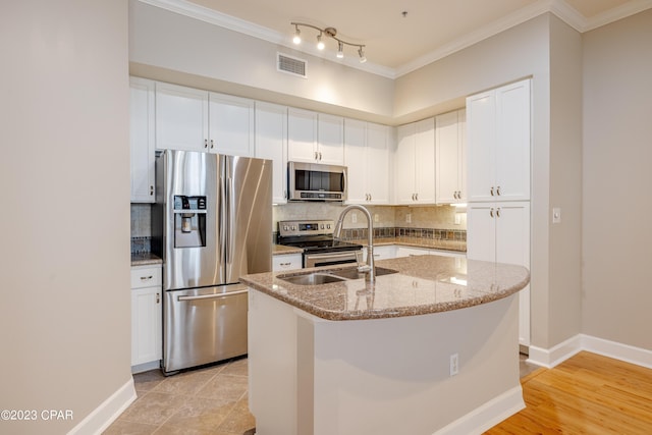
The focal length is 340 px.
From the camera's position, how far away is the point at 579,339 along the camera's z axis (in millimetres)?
3127

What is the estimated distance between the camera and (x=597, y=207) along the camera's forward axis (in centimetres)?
306

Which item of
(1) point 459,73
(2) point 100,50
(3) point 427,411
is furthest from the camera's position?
(1) point 459,73

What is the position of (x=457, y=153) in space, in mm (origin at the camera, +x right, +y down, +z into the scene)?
(1479, -720, 3801)

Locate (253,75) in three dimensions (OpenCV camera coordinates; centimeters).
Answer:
(-67, -130, 312)

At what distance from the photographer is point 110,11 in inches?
83.3

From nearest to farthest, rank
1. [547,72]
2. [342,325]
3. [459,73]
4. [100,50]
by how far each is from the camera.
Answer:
[342,325] → [100,50] → [547,72] → [459,73]

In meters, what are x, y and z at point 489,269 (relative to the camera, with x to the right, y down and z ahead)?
(0.97, 0.31, 2.02)

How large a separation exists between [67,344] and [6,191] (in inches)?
33.7

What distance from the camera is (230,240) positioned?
2916 mm

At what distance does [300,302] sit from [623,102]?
132 inches

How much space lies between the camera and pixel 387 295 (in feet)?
4.65

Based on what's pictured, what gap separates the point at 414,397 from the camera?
159cm

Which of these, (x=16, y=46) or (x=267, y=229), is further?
(x=267, y=229)

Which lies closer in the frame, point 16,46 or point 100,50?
point 16,46

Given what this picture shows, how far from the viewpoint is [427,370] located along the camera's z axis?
1640 mm

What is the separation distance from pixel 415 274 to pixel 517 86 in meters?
2.19

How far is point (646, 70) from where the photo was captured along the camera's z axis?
110 inches

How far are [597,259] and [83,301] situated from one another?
13.1 ft

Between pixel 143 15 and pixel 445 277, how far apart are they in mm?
2900

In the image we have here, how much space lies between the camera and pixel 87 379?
1.92 meters

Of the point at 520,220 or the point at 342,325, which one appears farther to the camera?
the point at 520,220

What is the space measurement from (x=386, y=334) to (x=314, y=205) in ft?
9.16
